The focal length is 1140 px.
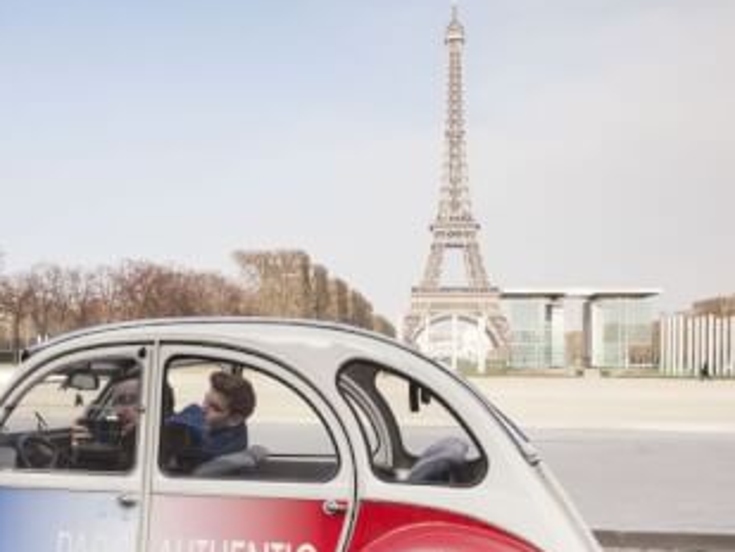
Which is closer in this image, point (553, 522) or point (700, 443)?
point (553, 522)

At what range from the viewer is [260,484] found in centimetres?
400

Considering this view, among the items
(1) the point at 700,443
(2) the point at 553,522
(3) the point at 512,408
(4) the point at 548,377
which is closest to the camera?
(2) the point at 553,522

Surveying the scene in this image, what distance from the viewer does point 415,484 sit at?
3.98m

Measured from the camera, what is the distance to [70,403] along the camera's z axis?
4.20m

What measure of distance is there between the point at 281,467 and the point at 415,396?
0.57 metres

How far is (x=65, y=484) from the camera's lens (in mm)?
4065

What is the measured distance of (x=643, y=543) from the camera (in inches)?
354

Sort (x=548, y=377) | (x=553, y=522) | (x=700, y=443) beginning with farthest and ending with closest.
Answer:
(x=548, y=377) > (x=700, y=443) > (x=553, y=522)

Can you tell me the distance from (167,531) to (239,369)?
2.13 feet

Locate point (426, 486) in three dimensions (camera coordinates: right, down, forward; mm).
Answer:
(206, 734, 3955)

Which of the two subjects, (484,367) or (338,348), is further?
(484,367)

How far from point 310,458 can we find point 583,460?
11065 mm

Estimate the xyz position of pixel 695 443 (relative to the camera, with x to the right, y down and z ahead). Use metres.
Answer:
(5.01, 2.59, 17.91)

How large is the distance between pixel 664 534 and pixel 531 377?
205ft

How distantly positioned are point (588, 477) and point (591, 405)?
19.5m

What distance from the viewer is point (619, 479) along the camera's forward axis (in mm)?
12616

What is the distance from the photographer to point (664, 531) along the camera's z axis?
905cm

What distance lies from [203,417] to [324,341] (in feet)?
1.81

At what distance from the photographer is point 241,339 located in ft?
13.5

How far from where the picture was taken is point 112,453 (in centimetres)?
411

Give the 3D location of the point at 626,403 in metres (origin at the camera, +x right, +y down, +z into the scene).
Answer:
(7.64, 3.81, 34.46)

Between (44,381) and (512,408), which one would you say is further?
(512,408)
